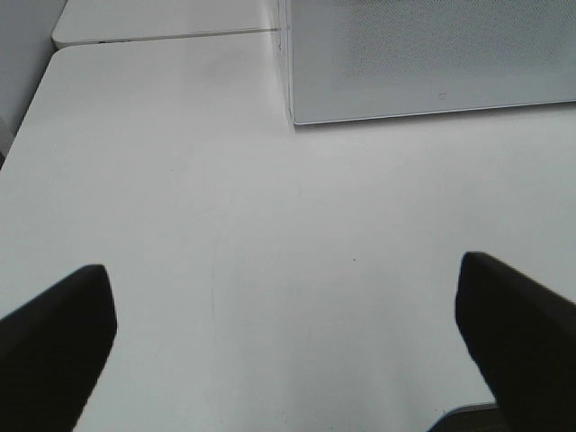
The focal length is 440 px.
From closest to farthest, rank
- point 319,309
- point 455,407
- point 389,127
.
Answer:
1. point 455,407
2. point 319,309
3. point 389,127

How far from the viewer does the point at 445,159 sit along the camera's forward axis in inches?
20.22

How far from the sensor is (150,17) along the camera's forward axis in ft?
2.492

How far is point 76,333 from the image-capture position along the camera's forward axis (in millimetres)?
102

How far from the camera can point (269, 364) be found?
0.370 meters

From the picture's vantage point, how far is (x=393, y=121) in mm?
562

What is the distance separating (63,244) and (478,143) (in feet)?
1.556

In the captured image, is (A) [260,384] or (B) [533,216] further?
(B) [533,216]

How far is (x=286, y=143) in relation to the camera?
54.4 cm

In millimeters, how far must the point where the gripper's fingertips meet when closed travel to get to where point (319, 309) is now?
289

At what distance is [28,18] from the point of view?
651 mm

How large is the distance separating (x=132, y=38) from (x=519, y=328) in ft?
2.446

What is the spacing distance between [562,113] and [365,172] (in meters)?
0.266

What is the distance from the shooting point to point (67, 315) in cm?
9.7

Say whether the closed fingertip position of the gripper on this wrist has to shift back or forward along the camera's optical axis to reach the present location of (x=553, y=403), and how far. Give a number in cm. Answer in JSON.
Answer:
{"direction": "back", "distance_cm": 3.6}

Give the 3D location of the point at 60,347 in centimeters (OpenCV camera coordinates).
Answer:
(-4.8, 3.2, 9.5)

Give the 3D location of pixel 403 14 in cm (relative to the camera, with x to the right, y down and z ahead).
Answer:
(11.6, -18.0, 44.4)

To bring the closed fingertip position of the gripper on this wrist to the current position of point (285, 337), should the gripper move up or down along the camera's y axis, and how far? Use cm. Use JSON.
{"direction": "down", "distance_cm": 9.0}

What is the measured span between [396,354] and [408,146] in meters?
0.254

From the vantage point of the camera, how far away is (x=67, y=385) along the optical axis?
0.098 m

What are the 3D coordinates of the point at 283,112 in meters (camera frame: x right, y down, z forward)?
(-0.004, -0.111, 0.584)

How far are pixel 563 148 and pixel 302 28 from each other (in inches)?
13.04

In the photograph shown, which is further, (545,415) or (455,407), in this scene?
(455,407)

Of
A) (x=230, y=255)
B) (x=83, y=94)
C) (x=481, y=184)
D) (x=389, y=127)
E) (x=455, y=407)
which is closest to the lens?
(x=455, y=407)

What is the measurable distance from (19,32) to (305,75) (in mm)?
430

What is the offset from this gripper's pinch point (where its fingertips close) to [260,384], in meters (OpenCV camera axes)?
(-0.021, 0.120, 0.238)

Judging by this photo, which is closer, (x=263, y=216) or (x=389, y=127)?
(x=263, y=216)
